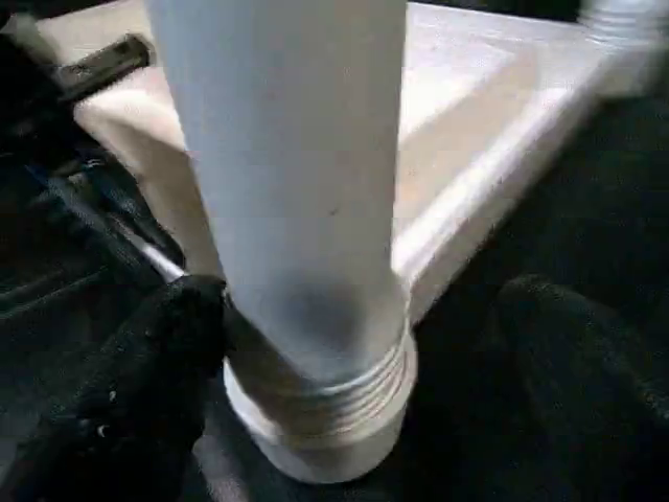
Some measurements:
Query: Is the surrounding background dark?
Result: Yes, mostly black.
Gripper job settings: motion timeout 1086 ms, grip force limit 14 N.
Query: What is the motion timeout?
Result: 1086 ms
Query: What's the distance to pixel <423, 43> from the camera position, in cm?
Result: Roughly 36.4 centimetres.
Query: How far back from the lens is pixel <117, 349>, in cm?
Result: It's roughly 6.6 centimetres from the lens.
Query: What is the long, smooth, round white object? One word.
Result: Tube
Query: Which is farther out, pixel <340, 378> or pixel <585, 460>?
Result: Pixel <340, 378> is further.
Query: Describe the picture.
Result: A white tube stands in a ridged round collar at the corner of a pale, flat-sided piece, with dark gripper fingers on either side and a dark background.
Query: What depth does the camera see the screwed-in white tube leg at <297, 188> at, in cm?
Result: Its depth is about 6.4 centimetres.
